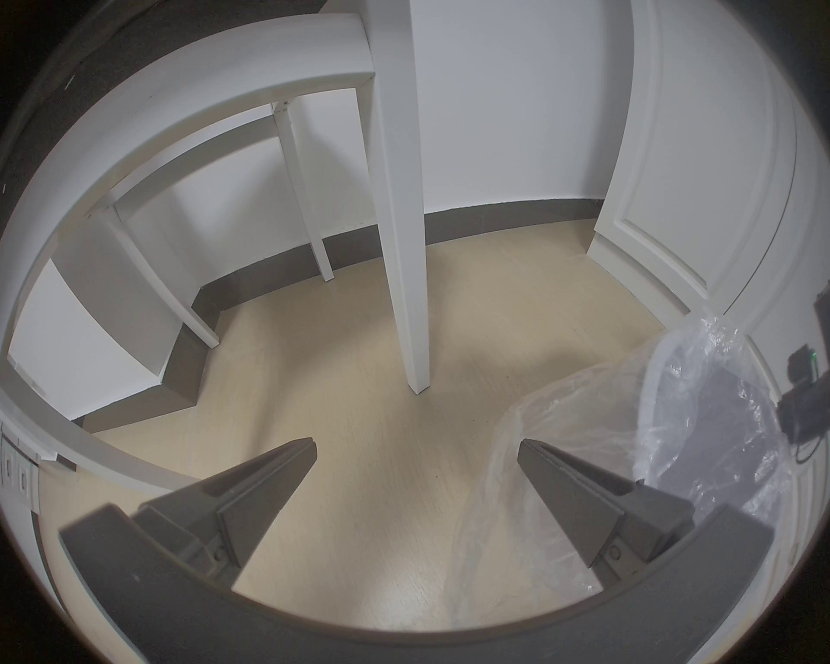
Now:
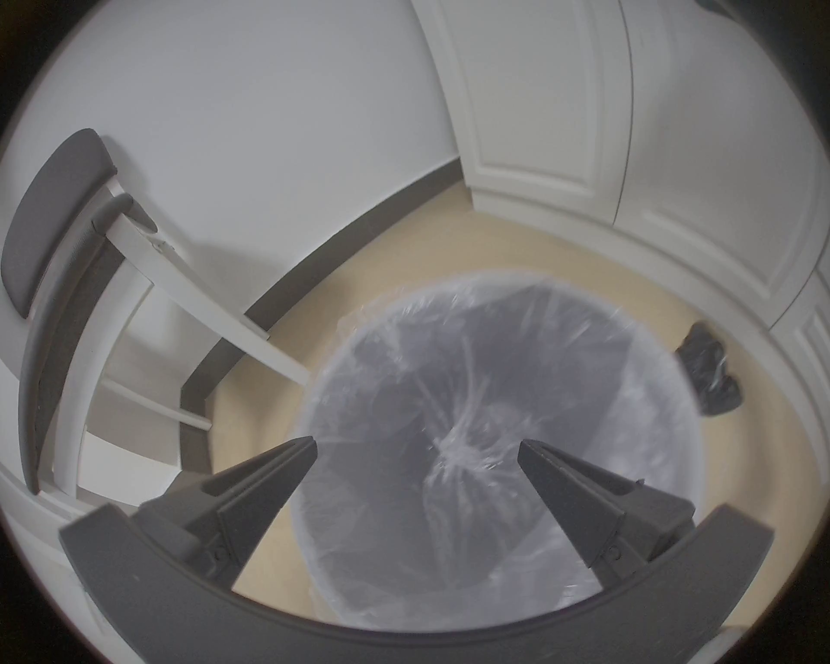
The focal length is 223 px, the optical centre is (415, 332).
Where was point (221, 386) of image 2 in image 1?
[249, 306]
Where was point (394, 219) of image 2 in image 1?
[506, 225]
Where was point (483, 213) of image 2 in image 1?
[593, 262]
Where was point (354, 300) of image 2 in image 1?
[453, 284]
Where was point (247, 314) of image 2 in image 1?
[324, 241]
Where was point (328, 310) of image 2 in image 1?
hidden
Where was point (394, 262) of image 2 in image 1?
[503, 266]
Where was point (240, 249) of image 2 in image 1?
[356, 168]
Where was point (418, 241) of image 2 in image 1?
[529, 258]
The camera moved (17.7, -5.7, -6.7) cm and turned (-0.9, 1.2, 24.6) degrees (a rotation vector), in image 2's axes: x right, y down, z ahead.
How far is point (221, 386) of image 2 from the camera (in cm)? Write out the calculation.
Match in image 1: (249, 306)
Lens distortion: too large to triangulate
Depth ≈ 55.9 cm
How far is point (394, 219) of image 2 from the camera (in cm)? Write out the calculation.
Match in image 1: (506, 225)
Lens distortion: too large to triangulate
Depth ≈ 70.7 cm
